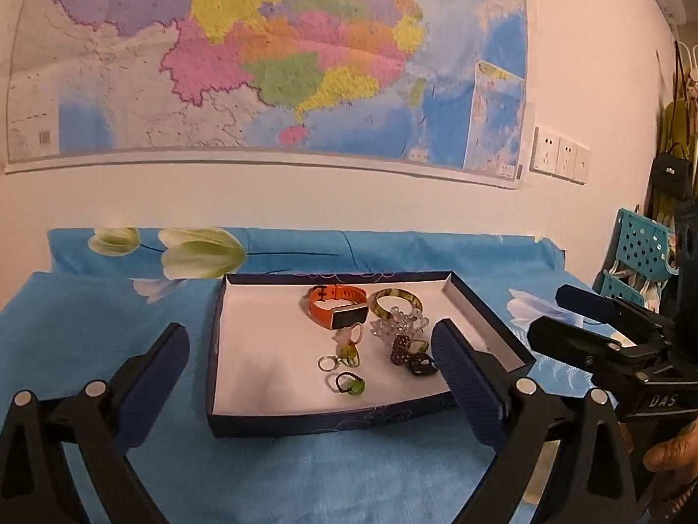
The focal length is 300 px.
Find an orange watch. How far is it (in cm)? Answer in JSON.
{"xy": [337, 317], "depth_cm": 29.4}
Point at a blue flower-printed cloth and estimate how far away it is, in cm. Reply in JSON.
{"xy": [381, 492], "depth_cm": 14.3}
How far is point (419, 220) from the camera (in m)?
0.46
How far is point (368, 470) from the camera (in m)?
0.16
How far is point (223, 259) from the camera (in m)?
0.40
